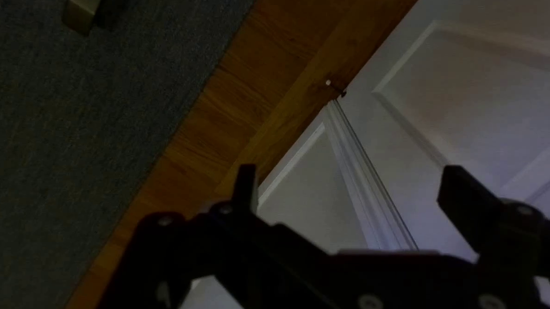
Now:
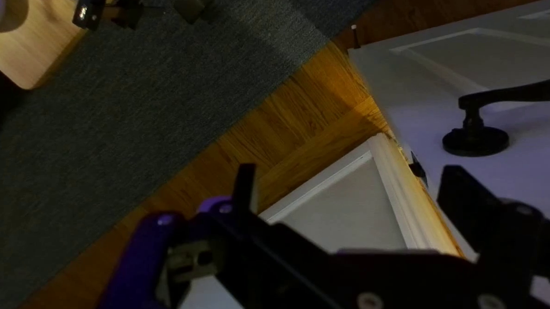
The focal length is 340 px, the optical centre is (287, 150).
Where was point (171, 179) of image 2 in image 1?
[130, 206]
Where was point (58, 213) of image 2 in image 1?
[27, 271]
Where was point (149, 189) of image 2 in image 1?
[111, 223]
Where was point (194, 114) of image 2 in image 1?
[130, 133]
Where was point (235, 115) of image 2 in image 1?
[173, 122]
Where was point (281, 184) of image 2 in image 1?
hidden
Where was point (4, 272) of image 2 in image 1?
out of view
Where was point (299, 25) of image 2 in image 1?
[207, 6]
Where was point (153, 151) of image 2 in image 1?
[101, 183]
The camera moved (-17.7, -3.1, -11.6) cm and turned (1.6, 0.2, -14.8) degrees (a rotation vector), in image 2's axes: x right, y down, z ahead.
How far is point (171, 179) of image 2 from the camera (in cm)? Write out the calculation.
Same point in image 1: (130, 206)
Lens distortion: small
Without the rotation = (130, 206) rotated by (-1.6, -0.2, 14.8) degrees = (118, 173)
Parallax in x = 118 - 171 = -53 px
Pixels from centre = 118 - 287 = -169 px
Depth = (focal length × move right - pixels from centre × move ahead) / parallax = (340 × (-17.7) - (-169) × (-11.6)) / (-53) = (-6018 - 1960.4) / (-53) = -7978.4 / (-53) = 150.5 cm
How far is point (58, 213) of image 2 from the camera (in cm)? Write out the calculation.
Same point in image 1: (27, 271)
Lens distortion: small
Without the rotation = (27, 271) rotated by (-1.6, -0.2, 14.8) degrees = (-1, 210)
Parallax in x = -1 - 58 = -59 px
Pixels from centre = -1 - 287 = -288 px
Depth = (focal length × move right - pixels from centre × move ahead) / parallax = (340 × (-17.7) - (-288) × (-11.6)) / (-59) = (-6018 - 3340.8) / (-59) = -9358.8 / (-59) = 158.6 cm
